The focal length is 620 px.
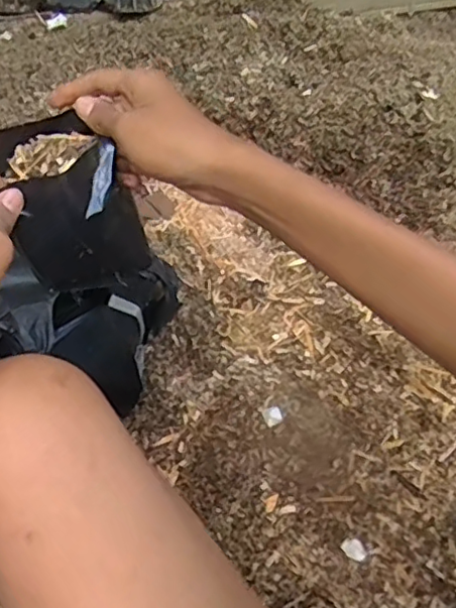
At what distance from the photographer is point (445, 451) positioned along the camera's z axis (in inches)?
29.44

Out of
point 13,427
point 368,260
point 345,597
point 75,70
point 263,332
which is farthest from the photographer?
point 75,70

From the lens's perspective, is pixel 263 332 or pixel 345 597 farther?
pixel 263 332

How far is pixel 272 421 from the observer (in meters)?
0.664

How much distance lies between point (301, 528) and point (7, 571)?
0.424 metres

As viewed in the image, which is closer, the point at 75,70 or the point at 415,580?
the point at 415,580

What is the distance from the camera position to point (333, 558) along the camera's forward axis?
26.63 inches

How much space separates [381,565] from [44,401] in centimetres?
49.8

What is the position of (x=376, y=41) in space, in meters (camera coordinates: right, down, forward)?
(0.228, -0.406, 0.959)

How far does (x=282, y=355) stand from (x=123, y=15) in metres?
0.711

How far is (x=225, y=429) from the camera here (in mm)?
655

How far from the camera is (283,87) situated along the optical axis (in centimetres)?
90.1

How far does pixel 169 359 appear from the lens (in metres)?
0.706

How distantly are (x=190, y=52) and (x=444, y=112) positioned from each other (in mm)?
379

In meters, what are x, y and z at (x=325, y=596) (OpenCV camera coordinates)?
(0.097, 0.296, 0.661)

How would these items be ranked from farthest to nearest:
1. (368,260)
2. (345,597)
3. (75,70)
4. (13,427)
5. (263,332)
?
1. (75,70)
2. (263,332)
3. (345,597)
4. (368,260)
5. (13,427)

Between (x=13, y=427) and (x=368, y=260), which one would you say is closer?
(x=13, y=427)

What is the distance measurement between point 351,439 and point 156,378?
217 millimetres

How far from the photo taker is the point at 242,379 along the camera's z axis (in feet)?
2.301

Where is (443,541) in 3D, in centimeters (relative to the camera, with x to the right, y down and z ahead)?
(23.0, 25.6, 71.0)

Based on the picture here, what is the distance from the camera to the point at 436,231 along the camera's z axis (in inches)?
31.91

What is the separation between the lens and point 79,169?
1.253ft

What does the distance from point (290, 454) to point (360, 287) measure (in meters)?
0.347
